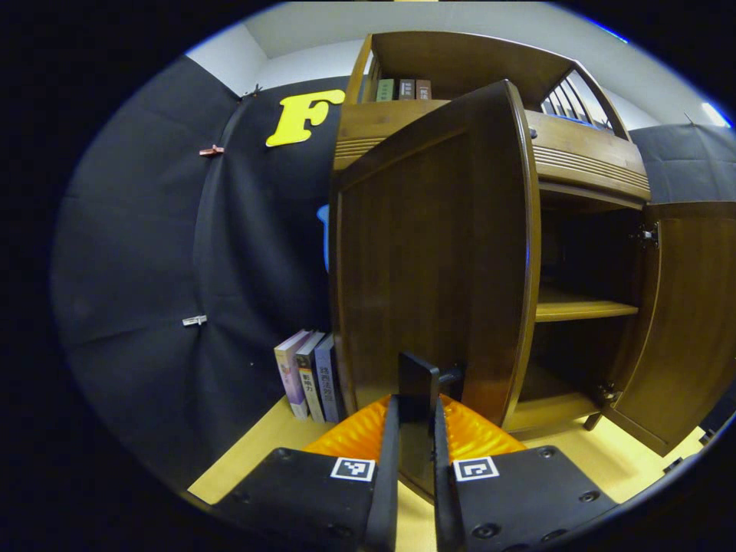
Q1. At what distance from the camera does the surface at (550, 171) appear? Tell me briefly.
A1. In this image, the depth of the surface at (550, 171) is roughly 0.255 metres.

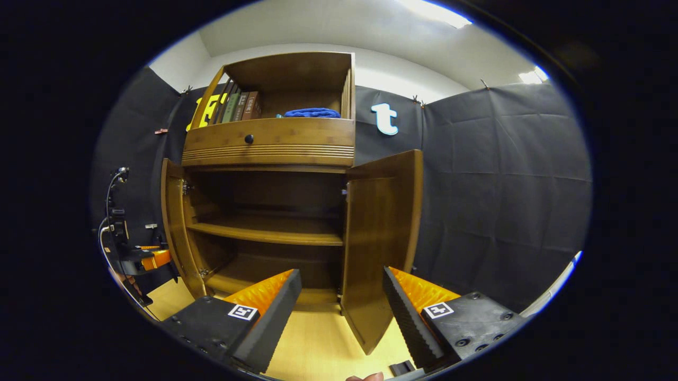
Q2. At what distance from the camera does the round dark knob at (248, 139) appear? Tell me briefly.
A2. In this image, the depth of the round dark knob at (248, 139) is roughly 0.376 metres.

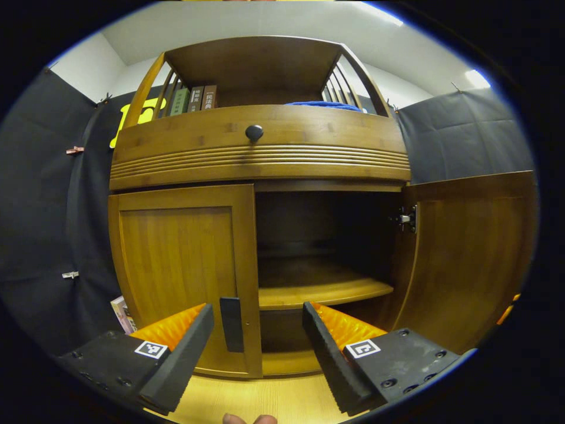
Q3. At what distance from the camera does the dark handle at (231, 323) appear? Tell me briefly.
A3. In this image, the depth of the dark handle at (231, 323) is roughly 0.237 metres.

